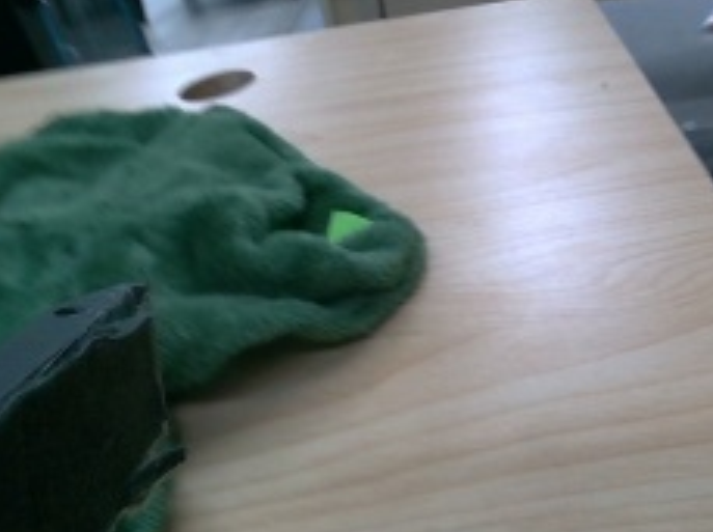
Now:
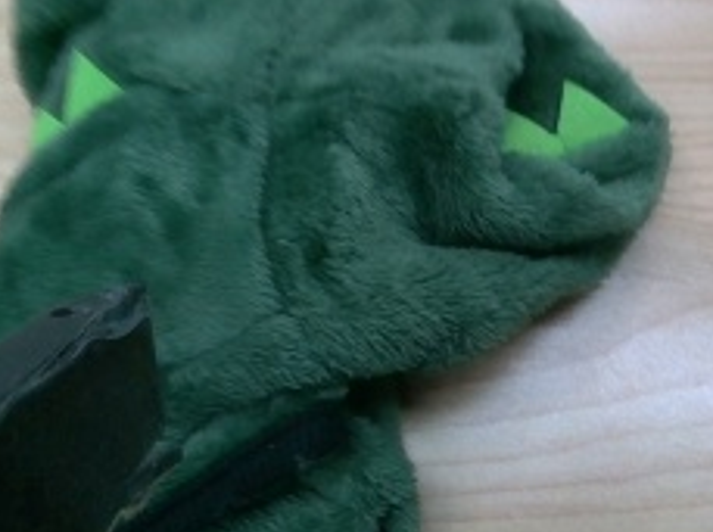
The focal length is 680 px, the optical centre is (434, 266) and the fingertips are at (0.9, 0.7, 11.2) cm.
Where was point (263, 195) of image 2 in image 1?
[73, 279]
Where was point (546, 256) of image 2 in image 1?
[293, 298]
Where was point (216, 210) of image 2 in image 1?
[34, 289]
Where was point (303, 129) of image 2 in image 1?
[112, 237]
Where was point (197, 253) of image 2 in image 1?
[13, 313]
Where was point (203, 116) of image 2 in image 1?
[42, 240]
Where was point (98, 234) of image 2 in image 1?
out of view
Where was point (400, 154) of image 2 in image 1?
[182, 245]
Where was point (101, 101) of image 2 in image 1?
out of view
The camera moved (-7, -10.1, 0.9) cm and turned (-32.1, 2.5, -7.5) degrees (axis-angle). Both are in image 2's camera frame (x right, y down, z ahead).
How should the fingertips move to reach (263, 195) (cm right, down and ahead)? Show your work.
Match in image 1: (73, 279)
Lens distortion: small
Corrected for the turn = (73, 279) rotated by (32.1, -2.5, 7.5) degrees = (-11, -214)
Disparity in y = -214 − 195 = -409 px
Pixels from centre = -214 − 266 = -480 px
Depth = (focal length × move down − pixels from centre × move ahead) ÷ disparity = (680 × (-10.1) − (-480) × 0.9) ÷ (-409) = (-6868 − (-432)) ÷ (-409) = -6436 ÷ (-409) = 15.7 cm
Right of the camera = (x − centre x) × depth ÷ focal length = (263 − 434) × 15.7 ÷ 680 = -3.9 cm
Down from the camera = (y − centre y) × depth ÷ focal length = (195 − 266) × 15.7 ÷ 680 = -1.6 cm
Offset = (right, down, depth) − fingertips = (-3.9, -1.6, 15.7) − (0.9, 0.7, 11.2) = (-4.8, -2.3, 4.5) cm
Between the fingers? no
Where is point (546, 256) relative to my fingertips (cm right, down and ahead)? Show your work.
Match in image 1: (293, 298)
Lens distortion: small
Corrected for the turn = (293, 298) rotated by (32.1, -2.5, 7.5) degrees = (261, -144)
Disparity in y = -144 − 256 = -400 px
Pixels from centre = -144 − 266 = -410 px
Depth = (focal length × move down − pixels from centre × move ahead) ÷ disparity = (680 × (-10.1) − (-410) × 0.9) ÷ (-400) = (-6868 − (-369)) ÷ (-400) = -6499 ÷ (-400) = 16.2 cm
Right of the camera = (x − centre x) × depth ÷ focal length = (546 − 434) × 16.2 ÷ 680 = 2.7 cm
Down from the camera = (y − centre y) × depth ÷ focal length = (256 − 266) × 16.2 ÷ 680 = -0.2 cm
Offset = (right, down, depth) − fingertips = (2.7, -0.2, 16.2) − (0.9, 0.7, 11.2) = (1.8, -0.9, 5.0) cm
Between the fingers? no
